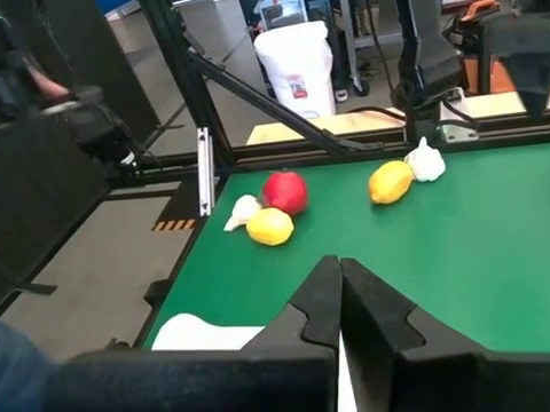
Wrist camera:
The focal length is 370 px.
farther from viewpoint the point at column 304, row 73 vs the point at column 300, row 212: The point at column 304, row 73.
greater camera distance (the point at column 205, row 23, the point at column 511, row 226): The point at column 205, row 23.
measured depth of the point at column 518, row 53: 0.28 m.
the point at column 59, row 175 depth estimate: 2.37 m.
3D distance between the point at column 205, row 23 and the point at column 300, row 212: 4.49 m.
